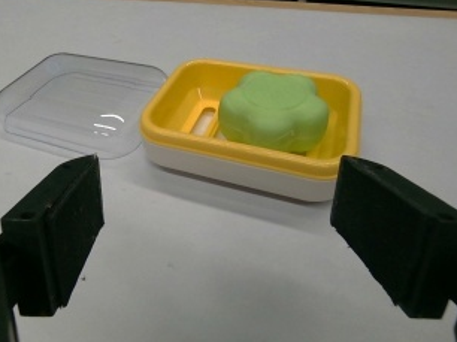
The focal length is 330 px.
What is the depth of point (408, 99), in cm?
25.4
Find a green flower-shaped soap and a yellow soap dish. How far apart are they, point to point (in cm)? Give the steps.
Green flower-shaped soap: pixel (272, 109), depth ~ 18.3 cm
Yellow soap dish: pixel (185, 145), depth ~ 18.9 cm
Offset in the image plane ~ 5.3 cm
Depth offset = 18.9 - 18.3 = 0.6 cm
Total distance = sqrt(offset in the image plane**2 + depth offset**2) = sqrt(5.3**2 + 0.6**2) = 5.3 cm
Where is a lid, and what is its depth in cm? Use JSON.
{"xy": [67, 108], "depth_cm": 27.9}
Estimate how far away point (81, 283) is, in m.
0.169
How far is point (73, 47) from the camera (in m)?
0.361
